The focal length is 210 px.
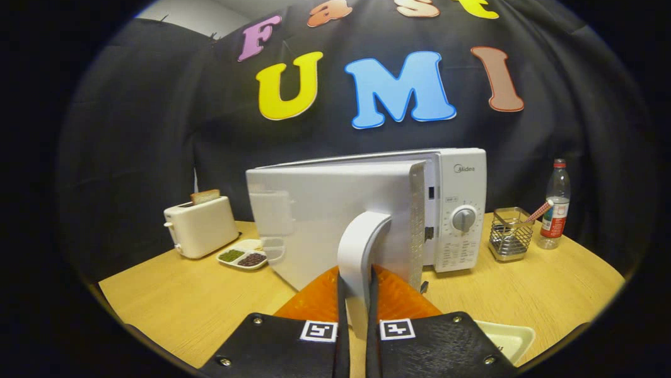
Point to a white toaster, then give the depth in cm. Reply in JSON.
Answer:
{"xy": [201, 226], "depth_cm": 48.9}

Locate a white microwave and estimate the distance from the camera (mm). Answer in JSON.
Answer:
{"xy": [453, 202], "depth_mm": 261}

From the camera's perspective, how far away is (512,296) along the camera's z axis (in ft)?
0.575

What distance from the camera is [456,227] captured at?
267 mm

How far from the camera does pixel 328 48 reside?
625 millimetres

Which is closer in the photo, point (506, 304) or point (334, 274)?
point (334, 274)

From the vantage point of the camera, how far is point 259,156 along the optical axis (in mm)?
779

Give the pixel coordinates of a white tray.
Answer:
(510, 338)

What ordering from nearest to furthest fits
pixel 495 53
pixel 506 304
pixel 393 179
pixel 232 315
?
pixel 393 179
pixel 506 304
pixel 232 315
pixel 495 53

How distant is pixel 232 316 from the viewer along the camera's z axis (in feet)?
0.809

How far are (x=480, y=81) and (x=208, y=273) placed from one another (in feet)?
3.257

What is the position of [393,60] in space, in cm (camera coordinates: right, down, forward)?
(18.0, -49.5, 54.9)

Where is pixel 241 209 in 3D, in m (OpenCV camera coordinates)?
(-0.422, 0.106, 0.852)

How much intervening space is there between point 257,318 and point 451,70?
759mm

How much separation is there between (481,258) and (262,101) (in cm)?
92.5

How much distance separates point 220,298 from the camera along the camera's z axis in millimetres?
298

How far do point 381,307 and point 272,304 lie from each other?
0.944 feet

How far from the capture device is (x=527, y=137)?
417mm

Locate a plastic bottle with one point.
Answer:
[555,206]

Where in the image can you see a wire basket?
(510, 234)

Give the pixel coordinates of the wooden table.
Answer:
[188, 303]

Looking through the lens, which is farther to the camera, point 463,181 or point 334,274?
point 463,181

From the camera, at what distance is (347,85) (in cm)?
62.4
